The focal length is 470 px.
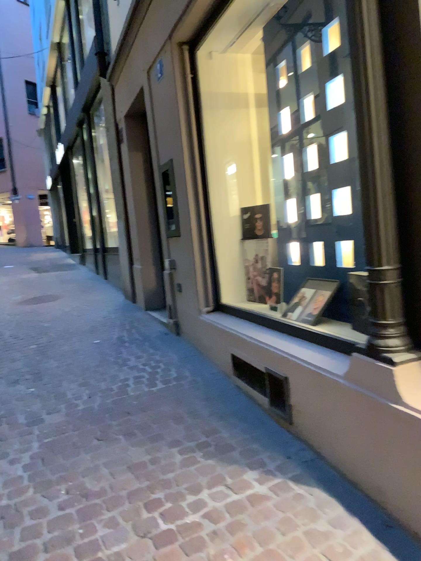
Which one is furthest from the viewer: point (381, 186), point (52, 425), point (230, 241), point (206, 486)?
point (230, 241)

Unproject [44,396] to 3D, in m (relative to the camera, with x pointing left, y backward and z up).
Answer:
(1.14, -3.20, -0.84)

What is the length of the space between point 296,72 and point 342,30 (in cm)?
49

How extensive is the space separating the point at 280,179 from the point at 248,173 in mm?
703

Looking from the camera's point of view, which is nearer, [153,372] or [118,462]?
[118,462]

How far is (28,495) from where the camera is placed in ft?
6.86

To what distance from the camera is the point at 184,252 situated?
3871 mm

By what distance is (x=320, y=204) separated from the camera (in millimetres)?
2715

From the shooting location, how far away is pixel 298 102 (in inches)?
112

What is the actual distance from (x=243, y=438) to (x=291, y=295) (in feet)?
3.80

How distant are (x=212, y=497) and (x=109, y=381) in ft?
5.31

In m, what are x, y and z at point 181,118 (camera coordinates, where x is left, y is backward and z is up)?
(0.21, -3.62, 1.21)

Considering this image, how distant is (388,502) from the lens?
5.53 feet

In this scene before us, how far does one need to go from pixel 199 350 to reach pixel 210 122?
1804 mm

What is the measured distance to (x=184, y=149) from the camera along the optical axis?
144 inches

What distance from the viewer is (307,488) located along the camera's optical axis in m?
1.91

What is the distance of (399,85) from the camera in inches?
62.3

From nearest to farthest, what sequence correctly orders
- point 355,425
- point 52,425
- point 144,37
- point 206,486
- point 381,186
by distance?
point 381,186
point 355,425
point 206,486
point 52,425
point 144,37

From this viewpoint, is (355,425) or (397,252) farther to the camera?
(355,425)

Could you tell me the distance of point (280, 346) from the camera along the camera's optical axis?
2453mm

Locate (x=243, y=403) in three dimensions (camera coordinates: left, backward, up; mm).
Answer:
(-203, -2793, -771)

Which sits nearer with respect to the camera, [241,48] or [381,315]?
[381,315]

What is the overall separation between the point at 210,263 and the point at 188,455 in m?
1.70
